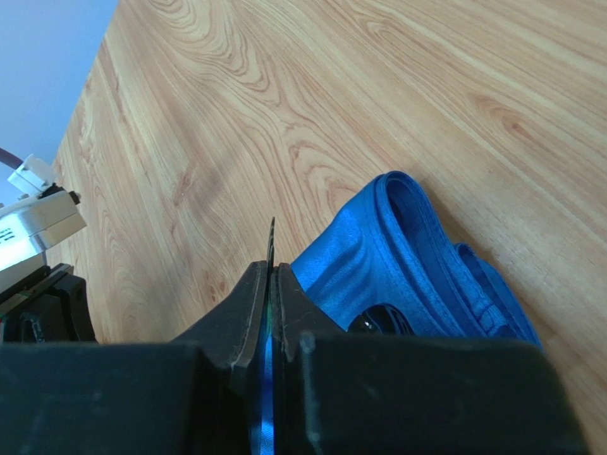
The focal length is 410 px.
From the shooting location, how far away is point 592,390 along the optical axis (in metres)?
0.124

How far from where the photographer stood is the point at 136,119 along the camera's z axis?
1.234ft

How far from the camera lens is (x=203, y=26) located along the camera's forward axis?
1.029 feet

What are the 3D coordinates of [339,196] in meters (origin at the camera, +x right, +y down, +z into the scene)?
(0.017, -0.015, 0.197)

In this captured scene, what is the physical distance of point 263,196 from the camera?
0.771ft

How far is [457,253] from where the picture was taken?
0.473 ft

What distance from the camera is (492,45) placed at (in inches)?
6.26

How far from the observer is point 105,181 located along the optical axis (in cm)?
41.0

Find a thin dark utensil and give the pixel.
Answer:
[270,237]

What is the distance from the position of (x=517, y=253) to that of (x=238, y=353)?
11.1 centimetres

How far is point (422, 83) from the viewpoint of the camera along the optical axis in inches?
6.94

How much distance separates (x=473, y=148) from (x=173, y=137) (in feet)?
0.780

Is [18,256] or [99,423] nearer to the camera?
[99,423]

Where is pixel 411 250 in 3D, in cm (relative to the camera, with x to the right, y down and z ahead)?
(3.6, 0.8, 14.2)

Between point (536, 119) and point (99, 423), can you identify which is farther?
point (536, 119)

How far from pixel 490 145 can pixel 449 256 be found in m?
0.045

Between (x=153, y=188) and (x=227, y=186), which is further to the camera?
(x=153, y=188)

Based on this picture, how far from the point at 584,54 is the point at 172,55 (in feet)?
0.997
